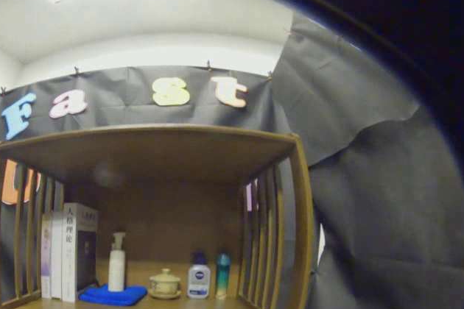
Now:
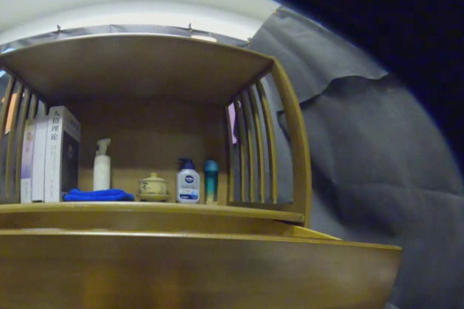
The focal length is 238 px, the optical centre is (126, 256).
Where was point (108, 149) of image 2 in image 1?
[123, 243]
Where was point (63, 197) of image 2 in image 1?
[79, 297]
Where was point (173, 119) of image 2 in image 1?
[189, 206]
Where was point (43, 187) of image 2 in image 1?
[60, 286]
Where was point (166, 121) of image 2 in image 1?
[182, 208]
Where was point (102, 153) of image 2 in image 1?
[117, 247]
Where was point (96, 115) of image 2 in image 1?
[114, 198]
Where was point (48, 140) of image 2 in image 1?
[63, 241]
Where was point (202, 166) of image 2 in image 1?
[215, 259]
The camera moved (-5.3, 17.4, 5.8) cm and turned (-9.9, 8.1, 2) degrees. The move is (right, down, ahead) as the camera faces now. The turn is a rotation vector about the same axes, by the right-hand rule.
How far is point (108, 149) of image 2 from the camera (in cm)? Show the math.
Match in image 1: (123, 243)
Lens distortion: too large to triangulate
Estimated depth ≈ 59.2 cm
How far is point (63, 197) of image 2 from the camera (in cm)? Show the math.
Match in image 1: (79, 297)
Lens distortion: too large to triangulate
Estimated depth ≈ 51.6 cm
